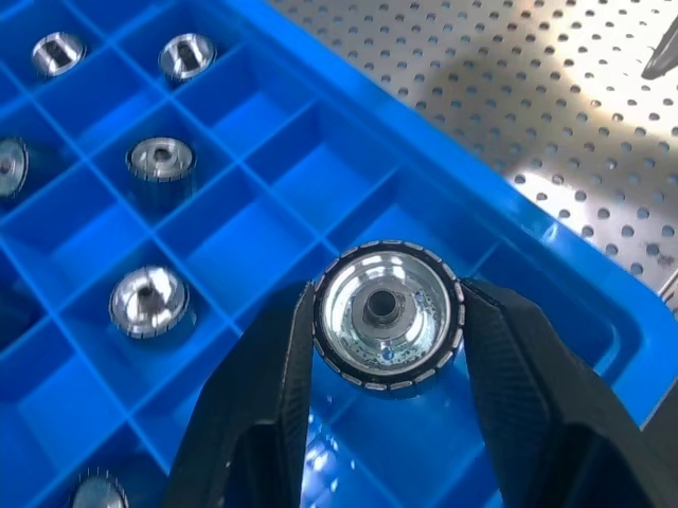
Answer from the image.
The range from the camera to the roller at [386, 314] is 4.1 inches.
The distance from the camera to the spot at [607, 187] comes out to 8.7 inches.
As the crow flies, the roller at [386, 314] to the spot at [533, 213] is 3.5 inches.
